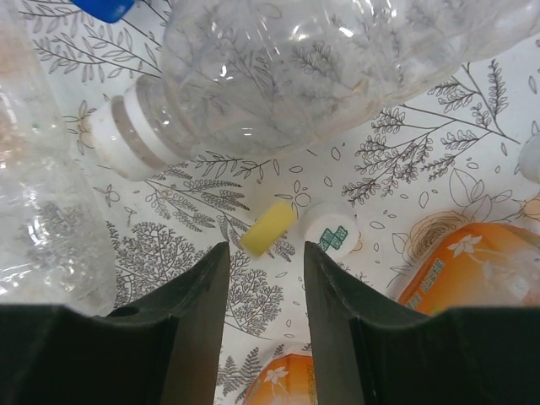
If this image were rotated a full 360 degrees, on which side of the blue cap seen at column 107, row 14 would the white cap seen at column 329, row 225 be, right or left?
Right

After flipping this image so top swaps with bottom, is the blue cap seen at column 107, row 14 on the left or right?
Left

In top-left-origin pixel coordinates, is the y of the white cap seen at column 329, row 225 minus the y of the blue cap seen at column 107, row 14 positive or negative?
Positive

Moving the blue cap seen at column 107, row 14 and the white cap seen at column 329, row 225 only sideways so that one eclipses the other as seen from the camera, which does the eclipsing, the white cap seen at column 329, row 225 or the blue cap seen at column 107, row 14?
The blue cap

